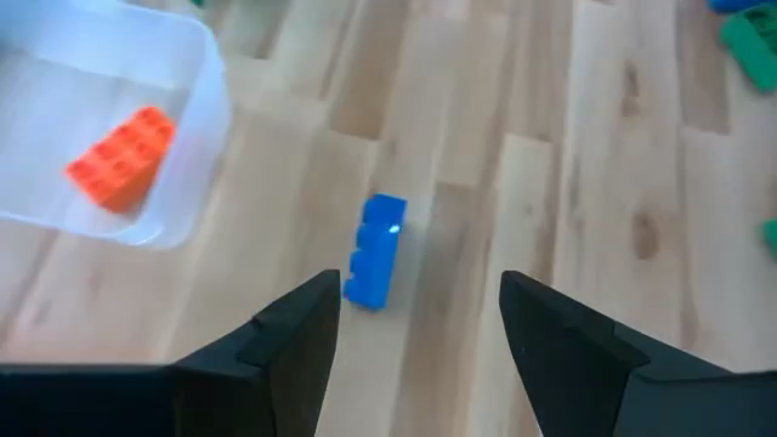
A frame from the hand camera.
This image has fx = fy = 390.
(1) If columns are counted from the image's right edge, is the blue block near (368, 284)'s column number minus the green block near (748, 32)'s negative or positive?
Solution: positive
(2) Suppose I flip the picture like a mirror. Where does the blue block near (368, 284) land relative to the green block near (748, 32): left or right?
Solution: right
